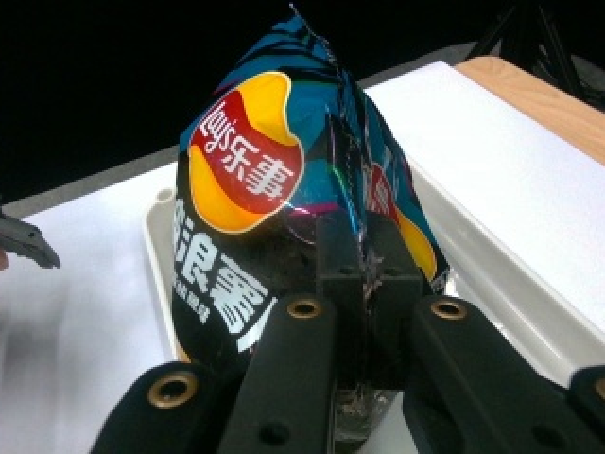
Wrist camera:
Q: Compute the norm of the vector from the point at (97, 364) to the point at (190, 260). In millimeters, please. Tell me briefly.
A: Straight line: 203 mm.
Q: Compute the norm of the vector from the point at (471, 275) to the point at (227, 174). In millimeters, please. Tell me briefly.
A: Straight line: 208 mm.
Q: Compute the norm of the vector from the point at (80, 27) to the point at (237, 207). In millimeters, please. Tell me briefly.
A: Straight line: 1171 mm.
